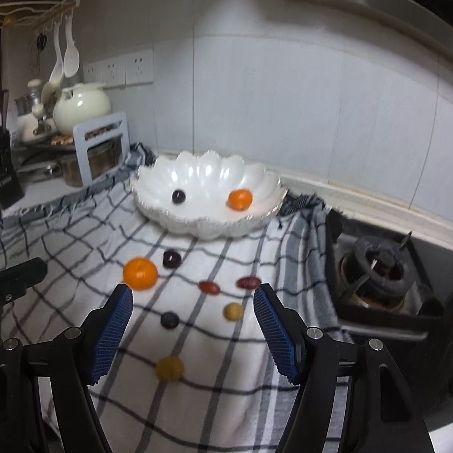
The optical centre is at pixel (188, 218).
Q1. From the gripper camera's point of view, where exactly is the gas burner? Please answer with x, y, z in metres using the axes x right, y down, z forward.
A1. (0.267, 0.061, 0.252)

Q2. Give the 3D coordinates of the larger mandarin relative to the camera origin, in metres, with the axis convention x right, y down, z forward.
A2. (-0.065, 0.061, 0.274)

